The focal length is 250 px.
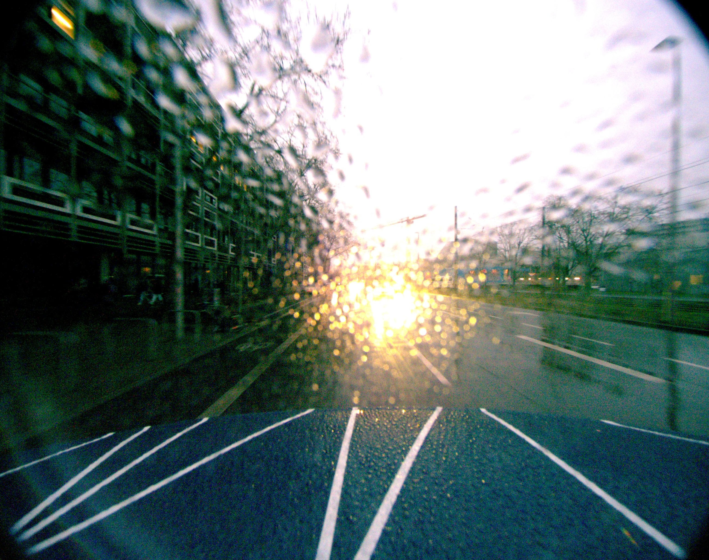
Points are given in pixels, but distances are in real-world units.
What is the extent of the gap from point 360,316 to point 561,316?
8795 mm

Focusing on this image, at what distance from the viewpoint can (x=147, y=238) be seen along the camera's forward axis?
1571cm

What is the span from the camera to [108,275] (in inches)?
563

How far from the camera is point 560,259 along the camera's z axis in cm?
5118

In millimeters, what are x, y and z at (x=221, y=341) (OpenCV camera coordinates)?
(-4006, 1749, 7408)

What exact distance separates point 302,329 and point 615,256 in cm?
6498

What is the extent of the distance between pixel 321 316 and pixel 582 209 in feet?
184

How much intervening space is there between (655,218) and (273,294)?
69.3 meters

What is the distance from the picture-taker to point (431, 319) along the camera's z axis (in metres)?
10.6

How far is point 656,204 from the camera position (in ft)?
147

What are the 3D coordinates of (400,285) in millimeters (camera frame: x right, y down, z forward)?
(6535, 401, 36576)

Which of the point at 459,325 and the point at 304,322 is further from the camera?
the point at 304,322

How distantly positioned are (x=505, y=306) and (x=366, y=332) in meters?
10.6

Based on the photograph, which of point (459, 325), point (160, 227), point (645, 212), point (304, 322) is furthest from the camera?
point (645, 212)

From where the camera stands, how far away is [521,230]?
57.8 metres

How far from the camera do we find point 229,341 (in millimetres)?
7365

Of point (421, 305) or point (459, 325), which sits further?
point (421, 305)

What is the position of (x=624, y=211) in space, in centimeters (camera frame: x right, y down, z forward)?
(5122, -1364, 4747)

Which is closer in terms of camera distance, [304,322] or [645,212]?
[304,322]

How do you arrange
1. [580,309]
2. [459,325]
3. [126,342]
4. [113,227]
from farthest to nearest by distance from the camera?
[113,227] → [580,309] → [459,325] → [126,342]

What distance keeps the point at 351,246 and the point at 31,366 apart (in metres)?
48.0

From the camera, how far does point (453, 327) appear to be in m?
8.90

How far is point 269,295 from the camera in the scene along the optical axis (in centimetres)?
2205
